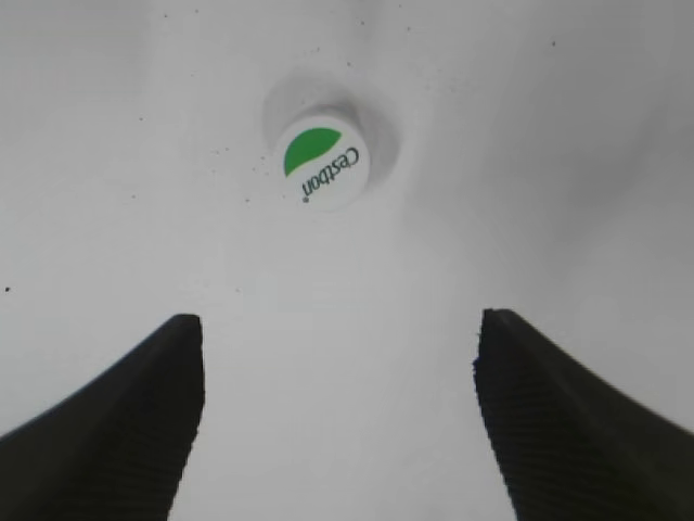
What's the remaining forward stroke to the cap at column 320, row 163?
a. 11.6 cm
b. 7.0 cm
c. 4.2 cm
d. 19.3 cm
c
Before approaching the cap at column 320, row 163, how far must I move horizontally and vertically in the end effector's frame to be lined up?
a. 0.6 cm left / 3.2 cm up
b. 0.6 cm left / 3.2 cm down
a
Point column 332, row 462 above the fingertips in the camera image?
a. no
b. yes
a
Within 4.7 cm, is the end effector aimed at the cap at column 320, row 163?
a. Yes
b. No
a
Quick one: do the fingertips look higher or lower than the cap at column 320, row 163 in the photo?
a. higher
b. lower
b
